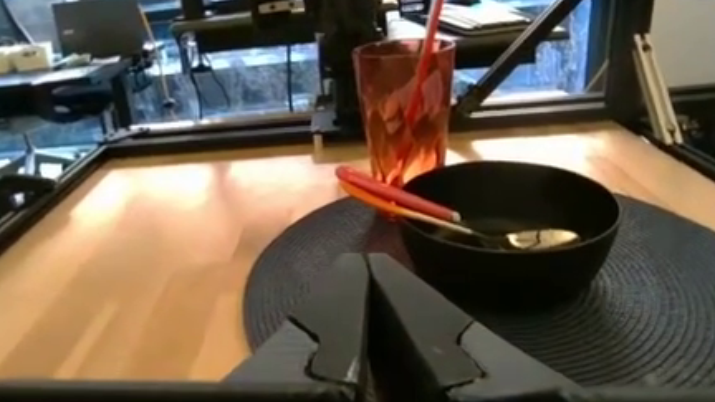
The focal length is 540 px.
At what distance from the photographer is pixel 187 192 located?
0.609m

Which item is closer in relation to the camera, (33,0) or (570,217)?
(570,217)

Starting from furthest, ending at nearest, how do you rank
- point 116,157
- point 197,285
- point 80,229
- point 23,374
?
point 116,157, point 80,229, point 197,285, point 23,374

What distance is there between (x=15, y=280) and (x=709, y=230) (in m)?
0.588

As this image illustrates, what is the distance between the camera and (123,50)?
216.4 centimetres

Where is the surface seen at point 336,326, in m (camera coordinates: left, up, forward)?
(0.003, -0.017, 0.073)

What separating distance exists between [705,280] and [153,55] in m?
2.282

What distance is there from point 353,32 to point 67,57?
1.976m

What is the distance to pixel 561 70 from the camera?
2.632 metres

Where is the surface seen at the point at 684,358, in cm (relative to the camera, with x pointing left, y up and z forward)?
(-18.8, -9.1, 32.5)

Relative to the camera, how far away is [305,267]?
0.444 m

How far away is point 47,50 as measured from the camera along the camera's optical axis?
6.575 feet

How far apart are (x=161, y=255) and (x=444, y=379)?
46.1 cm

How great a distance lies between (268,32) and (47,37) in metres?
2.549

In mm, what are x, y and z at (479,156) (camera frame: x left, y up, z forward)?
(-143, 54, 650)

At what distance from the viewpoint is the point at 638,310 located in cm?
36.9

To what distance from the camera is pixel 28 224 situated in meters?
0.552

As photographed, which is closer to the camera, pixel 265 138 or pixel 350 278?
pixel 350 278

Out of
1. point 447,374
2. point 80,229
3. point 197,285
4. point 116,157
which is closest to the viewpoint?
point 447,374

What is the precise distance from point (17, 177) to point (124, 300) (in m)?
0.291

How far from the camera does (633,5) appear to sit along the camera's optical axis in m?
0.665

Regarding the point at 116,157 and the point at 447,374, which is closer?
the point at 447,374

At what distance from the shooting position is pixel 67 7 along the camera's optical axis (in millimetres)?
2082
